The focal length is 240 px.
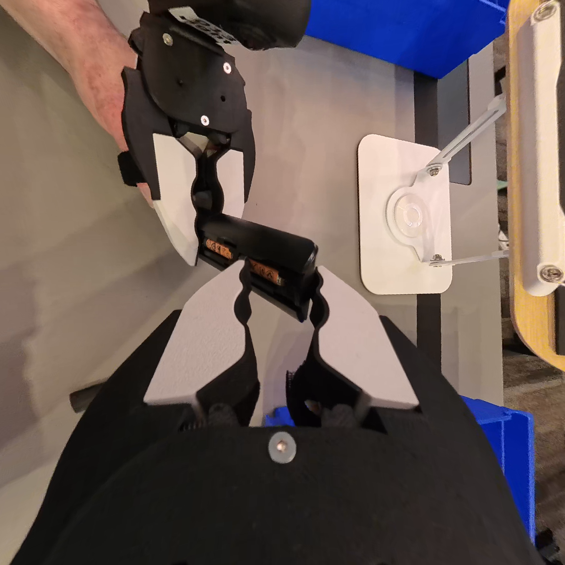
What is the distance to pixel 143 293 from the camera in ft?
0.807

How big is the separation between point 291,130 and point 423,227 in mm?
231

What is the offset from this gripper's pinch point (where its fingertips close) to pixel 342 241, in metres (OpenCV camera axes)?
(0.081, -0.047, 0.176)

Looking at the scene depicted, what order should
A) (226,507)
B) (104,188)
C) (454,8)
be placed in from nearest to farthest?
(226,507) → (104,188) → (454,8)

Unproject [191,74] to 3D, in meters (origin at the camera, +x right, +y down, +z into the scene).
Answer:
(-0.059, -0.135, 0.153)

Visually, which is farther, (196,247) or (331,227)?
(331,227)

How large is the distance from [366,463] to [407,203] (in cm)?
36.7

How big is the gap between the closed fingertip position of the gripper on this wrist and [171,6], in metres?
0.156

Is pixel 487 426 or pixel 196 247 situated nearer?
pixel 196 247

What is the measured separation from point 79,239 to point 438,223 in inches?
18.16

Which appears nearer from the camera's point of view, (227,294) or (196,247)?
(227,294)

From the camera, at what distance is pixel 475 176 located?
1.315 feet

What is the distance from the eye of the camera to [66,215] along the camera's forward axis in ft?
0.747

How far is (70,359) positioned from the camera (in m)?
0.225

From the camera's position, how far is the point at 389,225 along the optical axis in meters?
0.334

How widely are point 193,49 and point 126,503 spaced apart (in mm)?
220

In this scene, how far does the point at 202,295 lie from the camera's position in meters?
0.100

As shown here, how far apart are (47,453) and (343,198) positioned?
0.417 m

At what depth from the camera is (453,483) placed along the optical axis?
0.155 ft

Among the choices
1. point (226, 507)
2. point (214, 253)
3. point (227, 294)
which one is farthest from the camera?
point (214, 253)

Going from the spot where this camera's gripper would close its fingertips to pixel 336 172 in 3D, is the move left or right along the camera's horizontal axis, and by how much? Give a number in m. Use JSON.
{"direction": "right", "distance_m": 0.073}

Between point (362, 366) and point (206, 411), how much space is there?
0.046 metres

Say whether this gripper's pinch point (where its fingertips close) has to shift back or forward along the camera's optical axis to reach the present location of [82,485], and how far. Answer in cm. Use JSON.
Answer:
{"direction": "back", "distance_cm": 9.7}

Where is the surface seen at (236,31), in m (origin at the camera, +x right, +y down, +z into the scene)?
(-0.023, -0.127, 0.120)

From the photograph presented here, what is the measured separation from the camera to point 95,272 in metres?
0.234

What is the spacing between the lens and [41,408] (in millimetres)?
217

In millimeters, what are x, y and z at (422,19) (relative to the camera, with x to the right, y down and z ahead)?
(170, -319, 287)
